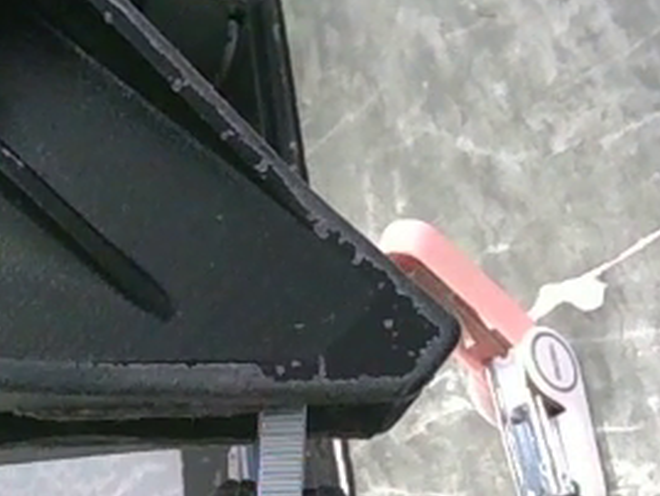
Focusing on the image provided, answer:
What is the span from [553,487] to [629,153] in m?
0.113

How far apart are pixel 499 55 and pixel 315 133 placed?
11.8 centimetres

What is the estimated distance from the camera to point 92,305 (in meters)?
0.128

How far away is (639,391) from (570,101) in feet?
0.365

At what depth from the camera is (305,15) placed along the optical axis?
21.65 inches

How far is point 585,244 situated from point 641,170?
3.0cm

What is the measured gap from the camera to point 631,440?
1.064 ft

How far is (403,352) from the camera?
132 millimetres

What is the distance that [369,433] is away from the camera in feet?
0.473

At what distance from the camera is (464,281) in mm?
336

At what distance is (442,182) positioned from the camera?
430 mm

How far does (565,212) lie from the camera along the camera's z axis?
373 mm

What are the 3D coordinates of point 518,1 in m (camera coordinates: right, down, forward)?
(0.073, -0.093, 0.422)

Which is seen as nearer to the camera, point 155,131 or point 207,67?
point 155,131

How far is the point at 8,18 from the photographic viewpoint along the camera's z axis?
5.43 inches

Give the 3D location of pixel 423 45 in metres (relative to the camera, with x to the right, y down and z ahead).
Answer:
(0.039, -0.084, 0.463)

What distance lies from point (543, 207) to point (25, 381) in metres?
0.284

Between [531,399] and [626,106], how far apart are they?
0.343 feet

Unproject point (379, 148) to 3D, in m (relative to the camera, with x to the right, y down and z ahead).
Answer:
(0.021, -0.042, 0.471)
